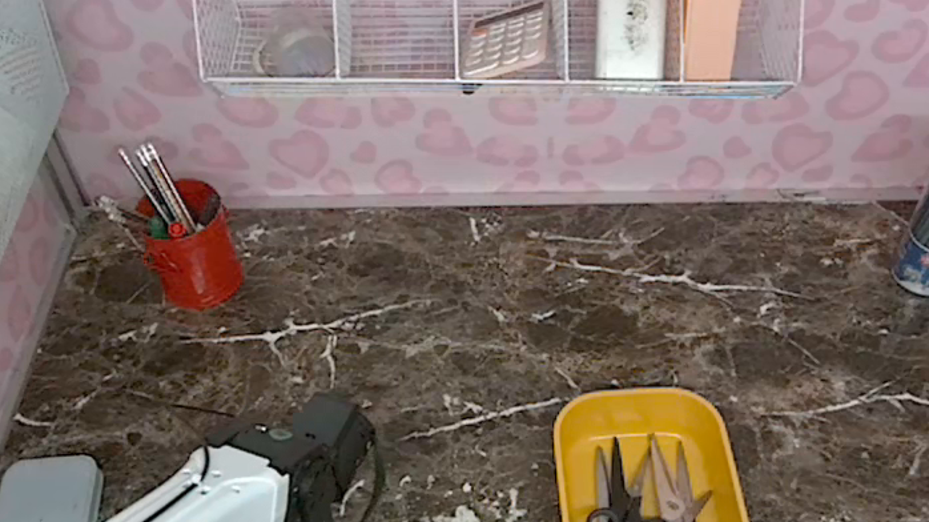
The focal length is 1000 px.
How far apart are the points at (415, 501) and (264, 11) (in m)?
0.519
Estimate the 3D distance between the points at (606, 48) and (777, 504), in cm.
47.3
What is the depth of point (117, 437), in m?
1.029
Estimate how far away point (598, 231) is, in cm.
120.3
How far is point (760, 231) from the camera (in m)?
1.203
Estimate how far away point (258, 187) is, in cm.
127.0
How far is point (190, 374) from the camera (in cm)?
107.8
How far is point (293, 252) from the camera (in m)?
1.189
